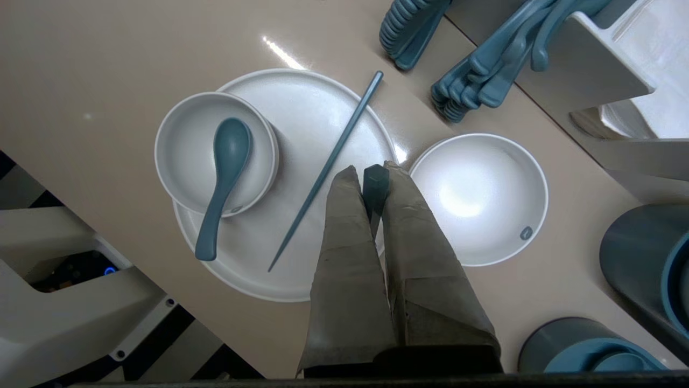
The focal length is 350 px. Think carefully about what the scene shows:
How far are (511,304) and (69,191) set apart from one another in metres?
0.524

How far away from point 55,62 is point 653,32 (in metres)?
0.577

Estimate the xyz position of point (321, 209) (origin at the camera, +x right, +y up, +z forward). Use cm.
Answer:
(-2.7, -1.5, 37.3)

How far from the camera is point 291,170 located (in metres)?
0.374

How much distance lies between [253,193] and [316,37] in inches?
6.90

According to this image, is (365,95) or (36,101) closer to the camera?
(365,95)

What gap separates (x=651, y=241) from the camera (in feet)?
1.009

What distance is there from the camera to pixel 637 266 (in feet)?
0.987

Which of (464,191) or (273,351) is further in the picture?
(273,351)

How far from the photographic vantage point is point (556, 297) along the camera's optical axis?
1.194ft

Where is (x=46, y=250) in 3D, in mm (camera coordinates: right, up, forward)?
(-337, -62, 386)

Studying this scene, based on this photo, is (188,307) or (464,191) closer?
(464,191)

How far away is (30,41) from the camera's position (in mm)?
398

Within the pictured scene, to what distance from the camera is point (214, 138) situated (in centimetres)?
35.4

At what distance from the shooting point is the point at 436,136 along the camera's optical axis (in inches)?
14.21

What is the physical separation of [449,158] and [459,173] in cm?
1.8

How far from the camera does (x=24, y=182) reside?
1.398 feet
